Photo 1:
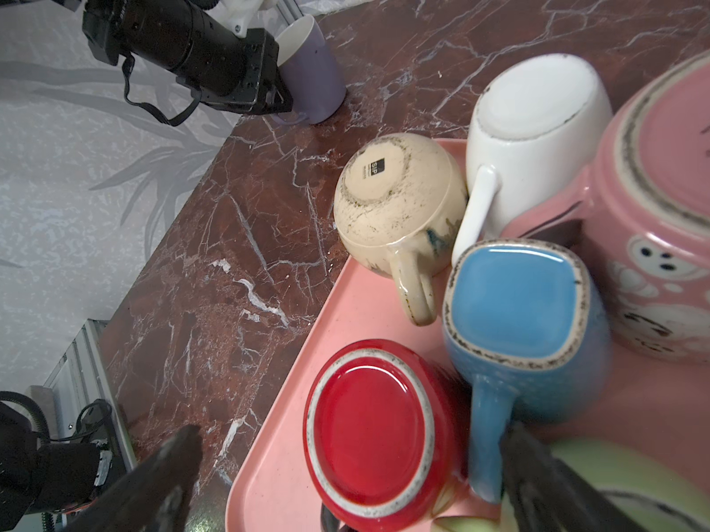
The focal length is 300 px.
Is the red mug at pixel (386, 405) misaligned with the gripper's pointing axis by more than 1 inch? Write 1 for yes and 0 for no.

1

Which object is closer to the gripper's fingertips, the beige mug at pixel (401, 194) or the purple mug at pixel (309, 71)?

the beige mug

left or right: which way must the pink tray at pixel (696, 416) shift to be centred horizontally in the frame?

left

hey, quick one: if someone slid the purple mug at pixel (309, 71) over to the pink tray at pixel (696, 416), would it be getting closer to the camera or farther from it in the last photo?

closer

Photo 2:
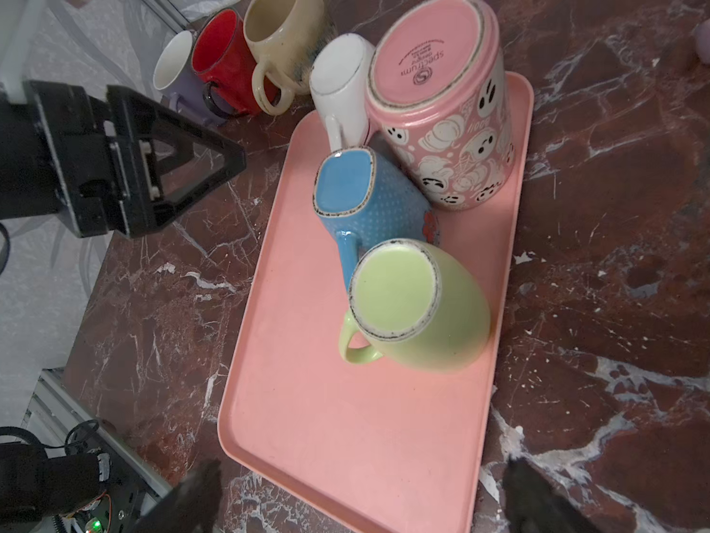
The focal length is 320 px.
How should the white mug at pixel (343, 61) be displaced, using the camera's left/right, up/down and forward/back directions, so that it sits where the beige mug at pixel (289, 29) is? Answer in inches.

left: 2.4 inches; up: 3.5 inches; forward: 3.5 inches

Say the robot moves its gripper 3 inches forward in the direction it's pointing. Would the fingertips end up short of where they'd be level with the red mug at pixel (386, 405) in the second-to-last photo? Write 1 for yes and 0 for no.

0

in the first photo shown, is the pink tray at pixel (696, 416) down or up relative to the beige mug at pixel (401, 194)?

down

